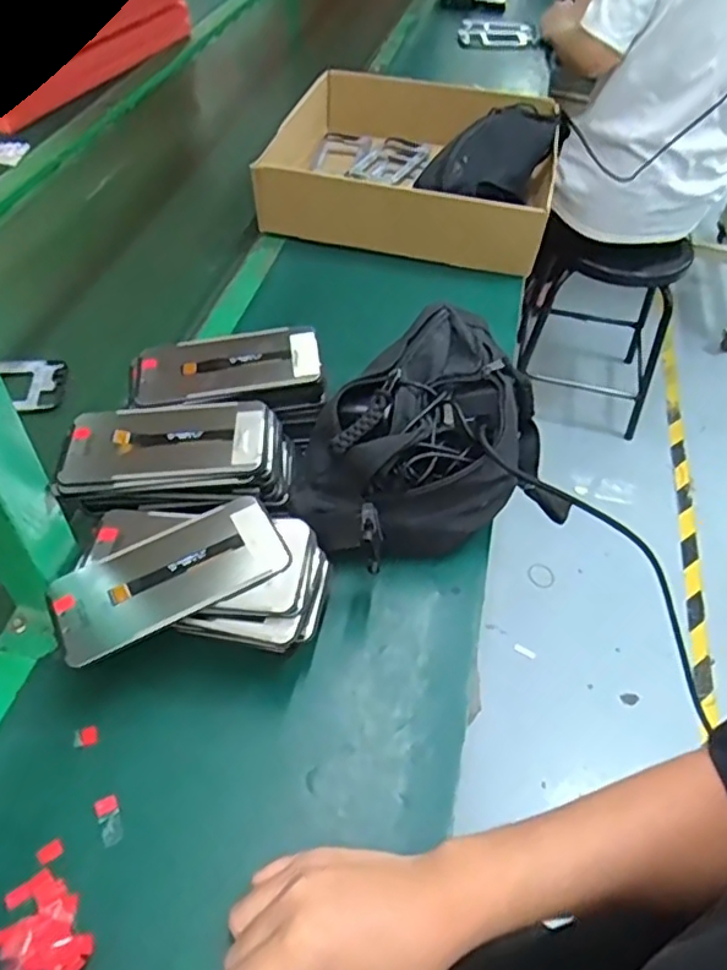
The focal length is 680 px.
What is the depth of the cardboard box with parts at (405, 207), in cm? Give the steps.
Opposite edges: (252, 162), (550, 209)
Actual span: about 41.1 cm
Span in the image = sqrt((550 - 252)^2 + (209 - 162)^2) = 302 px
Distance from the camera = focal length * actual span / span in the image = 680 * 41.1 / 302 = 92.5 cm
